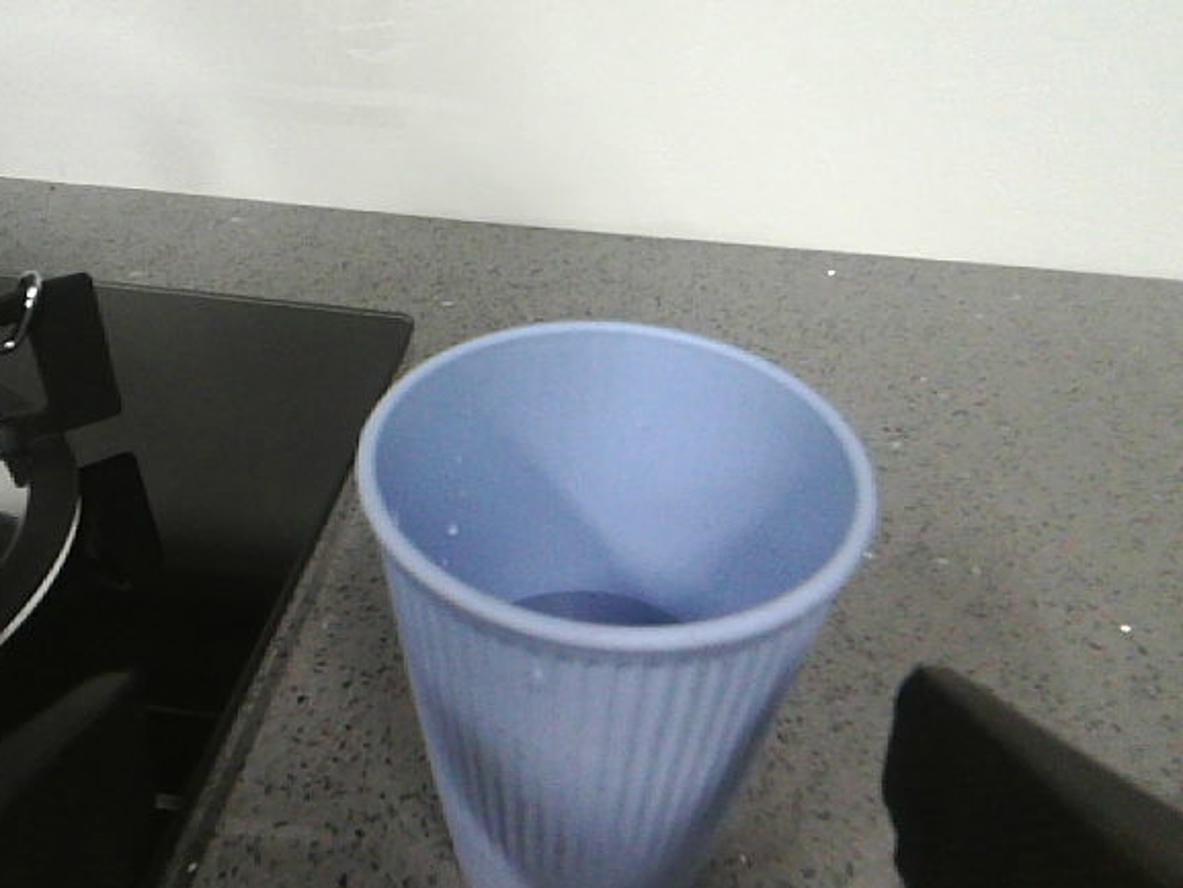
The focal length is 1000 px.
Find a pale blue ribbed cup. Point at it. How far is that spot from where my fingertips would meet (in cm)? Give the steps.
Where the fingertips would meet: pixel (540, 743), depth ≈ 11.7 cm
Pale blue ribbed cup: pixel (614, 638), depth ≈ 13.4 cm
Ahead = object depth − fingertip depth = 13.4 − 11.7 = 1.7 cm
Right of the fingertips ≈ 1.0 cm
Down from the fingertips ≈ -0.9 cm
Distance = √(ahead² + right² + down²) = √(1.7² + 1.0² + (-0.9)²) = 2.2 cm
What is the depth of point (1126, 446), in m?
0.360
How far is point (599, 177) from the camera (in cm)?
45.7
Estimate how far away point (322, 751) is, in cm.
24.2
